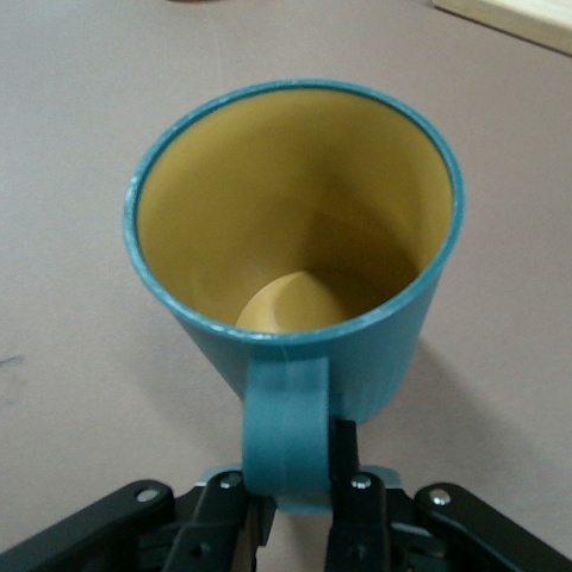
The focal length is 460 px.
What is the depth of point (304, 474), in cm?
9.6
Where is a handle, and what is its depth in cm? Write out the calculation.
Location: (290, 423)
Edges: (286, 361), (286, 498)
Size in pixels = 498 − 361 = 137 px
Actual size ≈ 3.0 cm
Distance = focal length × actual size / size in pixels = 460 × 3.0 / 137 = 10.1 cm
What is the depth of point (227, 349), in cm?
10.2
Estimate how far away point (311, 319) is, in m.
0.191
